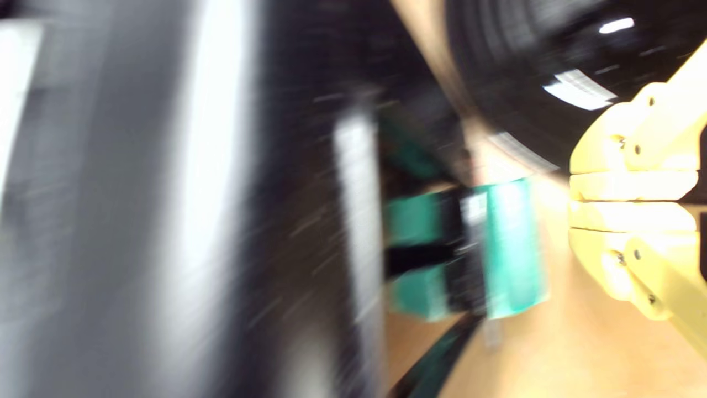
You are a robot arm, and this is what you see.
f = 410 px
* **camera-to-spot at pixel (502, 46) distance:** 30.3 cm
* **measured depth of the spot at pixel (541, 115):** 29.9 cm
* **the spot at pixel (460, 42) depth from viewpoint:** 31.8 cm
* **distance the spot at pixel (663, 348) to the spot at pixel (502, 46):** 23.6 cm
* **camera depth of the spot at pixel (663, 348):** 27.4 cm
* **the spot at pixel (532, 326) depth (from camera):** 31.1 cm
